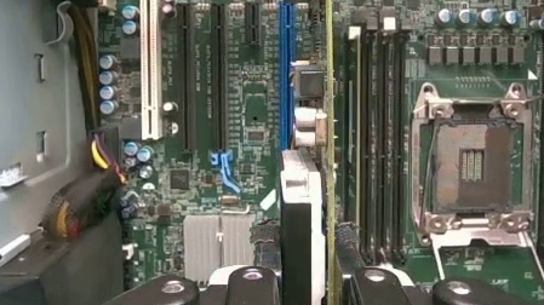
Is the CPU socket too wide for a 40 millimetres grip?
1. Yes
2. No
1. Yes
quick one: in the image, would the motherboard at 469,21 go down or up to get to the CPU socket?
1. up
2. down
2. down
